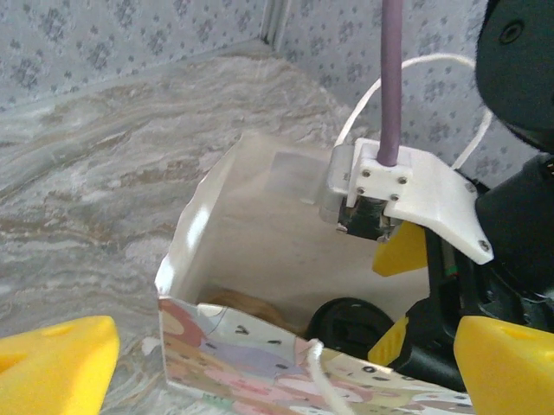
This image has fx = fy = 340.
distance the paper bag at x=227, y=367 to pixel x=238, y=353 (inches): 1.5
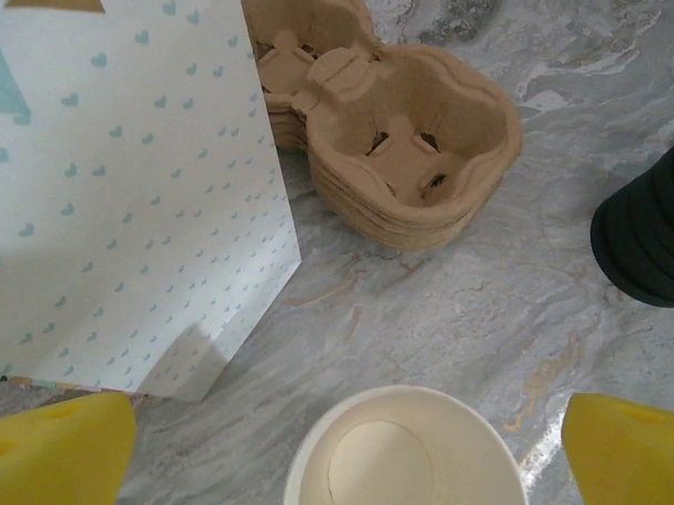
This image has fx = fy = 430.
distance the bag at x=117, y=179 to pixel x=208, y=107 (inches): 1.3
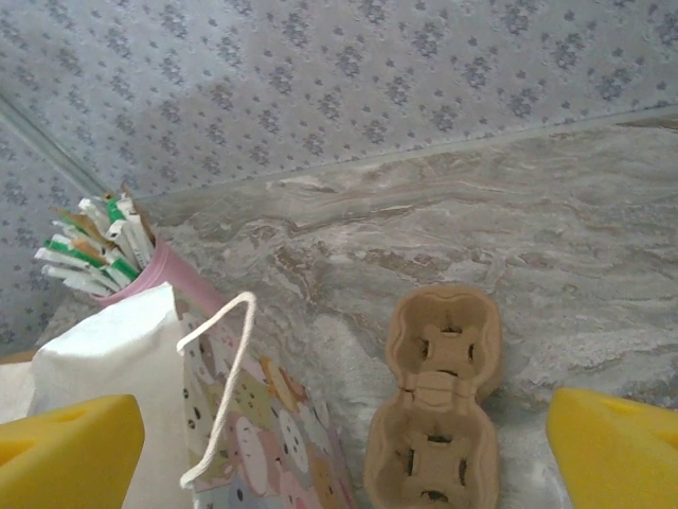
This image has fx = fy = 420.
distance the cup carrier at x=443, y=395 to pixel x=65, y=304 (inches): 29.9
